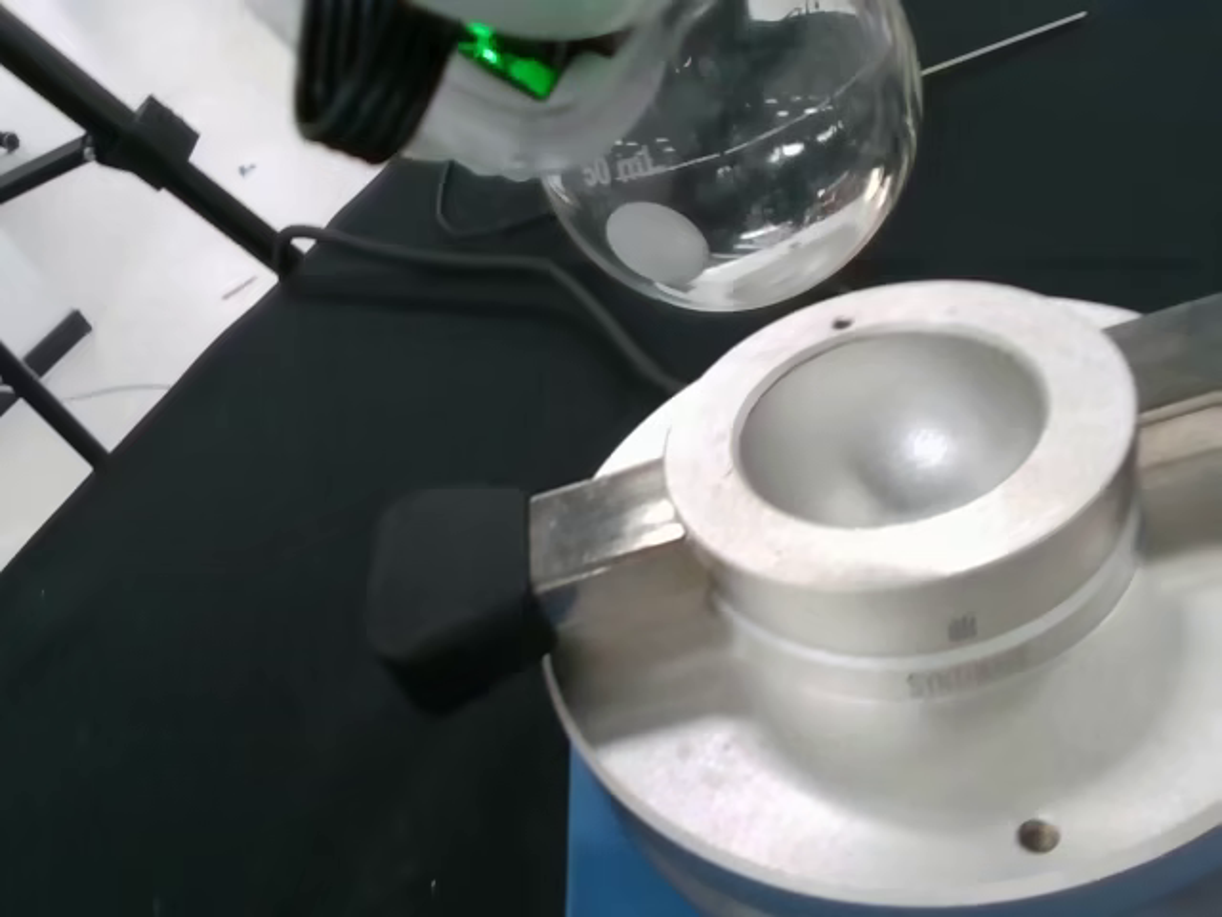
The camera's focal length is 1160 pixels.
Give me the depth of the black-tipped handle at (455, 621). (Unit: meters) About 0.198 m from the camera.
Would you mind estimating how wide the black-tipped handle at (455, 621) is, in meters? Looks like 0.029 m.
